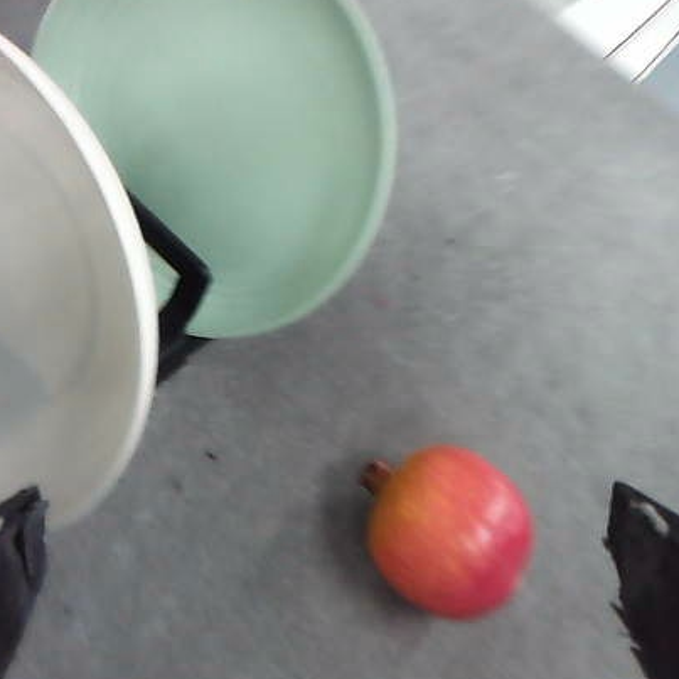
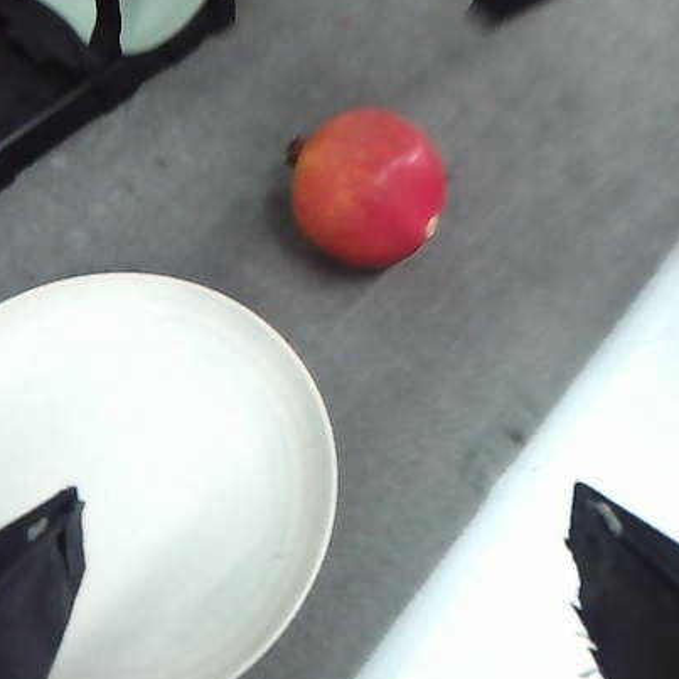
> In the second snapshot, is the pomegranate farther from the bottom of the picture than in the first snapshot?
yes
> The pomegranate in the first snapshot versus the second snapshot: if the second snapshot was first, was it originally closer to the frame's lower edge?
no
